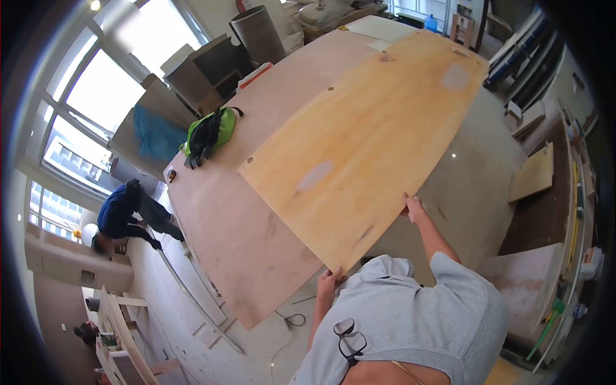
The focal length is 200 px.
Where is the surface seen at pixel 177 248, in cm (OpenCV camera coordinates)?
(-148.8, 51.1, 176.8)

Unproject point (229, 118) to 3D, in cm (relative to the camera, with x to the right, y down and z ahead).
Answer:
(-48.5, -49.6, 101.5)

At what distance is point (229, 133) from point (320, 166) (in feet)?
1.911

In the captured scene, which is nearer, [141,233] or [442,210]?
[442,210]

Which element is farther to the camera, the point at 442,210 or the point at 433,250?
the point at 442,210

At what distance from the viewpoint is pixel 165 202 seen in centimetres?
227.5

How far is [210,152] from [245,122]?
27.2cm

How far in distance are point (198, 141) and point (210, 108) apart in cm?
69.6

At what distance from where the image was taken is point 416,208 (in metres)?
0.585

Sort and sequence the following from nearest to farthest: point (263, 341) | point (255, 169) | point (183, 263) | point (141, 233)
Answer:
point (255, 169)
point (263, 341)
point (183, 263)
point (141, 233)

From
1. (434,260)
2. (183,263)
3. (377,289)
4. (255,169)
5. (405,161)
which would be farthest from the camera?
(183,263)

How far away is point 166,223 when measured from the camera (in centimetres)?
178.6

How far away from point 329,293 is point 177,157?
1278mm

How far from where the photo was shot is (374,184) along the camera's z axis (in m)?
0.731

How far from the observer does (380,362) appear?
15.1 cm

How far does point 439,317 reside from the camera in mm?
172

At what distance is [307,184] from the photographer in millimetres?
806

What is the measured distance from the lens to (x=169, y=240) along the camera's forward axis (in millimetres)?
1829

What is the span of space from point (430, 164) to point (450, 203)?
3.249ft

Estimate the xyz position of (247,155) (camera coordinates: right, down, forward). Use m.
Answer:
(-0.320, -0.239, 0.938)

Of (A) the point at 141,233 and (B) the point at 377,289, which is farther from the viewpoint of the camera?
(A) the point at 141,233

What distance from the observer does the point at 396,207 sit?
68.5 centimetres

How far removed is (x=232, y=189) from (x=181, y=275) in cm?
141.7
